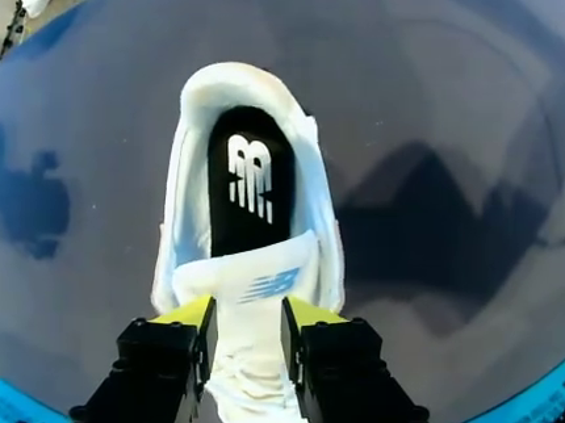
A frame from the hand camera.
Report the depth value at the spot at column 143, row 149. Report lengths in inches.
9.1in

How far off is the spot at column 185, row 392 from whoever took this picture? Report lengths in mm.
63mm

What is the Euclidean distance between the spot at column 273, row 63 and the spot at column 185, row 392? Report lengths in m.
0.244m

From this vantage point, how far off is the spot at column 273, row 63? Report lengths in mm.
223mm

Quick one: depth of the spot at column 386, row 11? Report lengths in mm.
215mm

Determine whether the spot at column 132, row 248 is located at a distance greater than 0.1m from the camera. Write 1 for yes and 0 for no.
1

